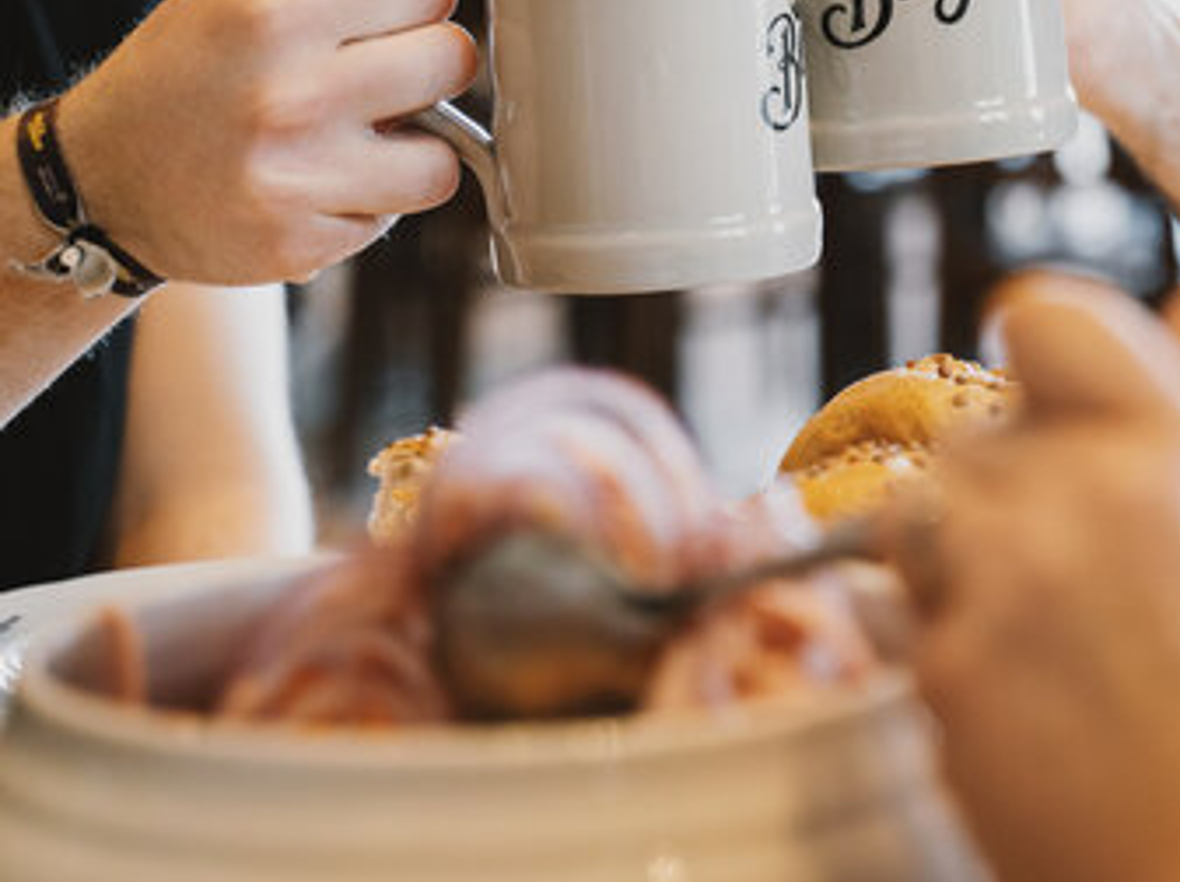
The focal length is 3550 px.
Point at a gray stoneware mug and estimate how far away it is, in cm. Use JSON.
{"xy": [635, 64], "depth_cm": 110.5}
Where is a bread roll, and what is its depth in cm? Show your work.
Position in the image: (891, 432)
Endpoints: (796, 488), (999, 372)
Apparent size = √((999 - 796)² + (488 - 372)²) = 234 px
Physical size ≈ 7.4 cm
Depth = focal length × physical size / apparent size = 3550 × 7.4 / 234 = 112.3 cm
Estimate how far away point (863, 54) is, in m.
1.199
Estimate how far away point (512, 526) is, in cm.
80.2
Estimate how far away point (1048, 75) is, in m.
1.227
